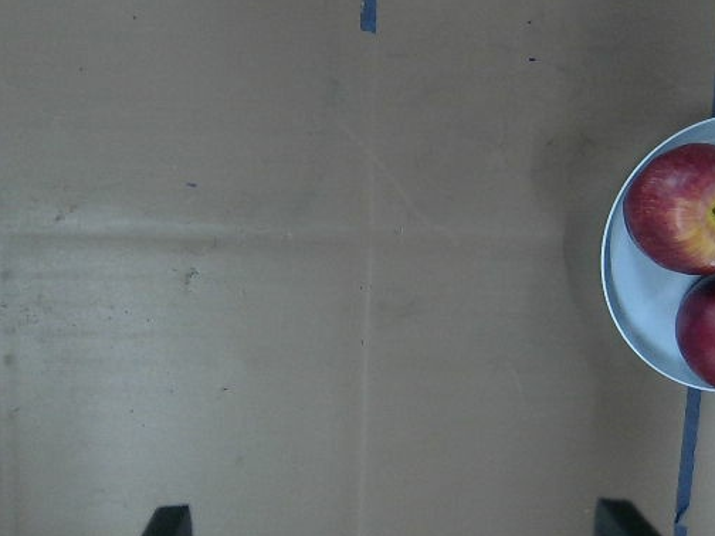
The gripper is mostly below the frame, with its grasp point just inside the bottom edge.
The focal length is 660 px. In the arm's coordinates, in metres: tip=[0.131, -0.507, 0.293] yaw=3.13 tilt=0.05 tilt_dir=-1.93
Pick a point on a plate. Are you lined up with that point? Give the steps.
Plate: at (644, 294)
Where the gripper would land: (354, 344)
Offset right in the picture ≈ 0.197 m
Offset up in the picture ≈ 0.030 m
Picture right, in the arm's axes = (cos(yaw), sin(yaw)) = (cos(3.13), sin(3.13)) = (-1.000, 0.012)
Picture up, in the arm's axes = (-sin(yaw), cos(yaw)) = (-0.012, -1.000)
Move = offset right × picture right + offset up × picture up = 0.197 × (-1.000, 0.012) + 0.030 × (-0.012, -1.000) = (-0.197, -0.028) m
New position = tip + move = (0.131, -0.507) + (-0.197, -0.028) = (-0.066, -0.535) m
Distance to move = √((-0.197)² + (-0.028)²) = 0.199 m
Lined up (within 0.02 m)? 0.199 ≥ 0.02, so no
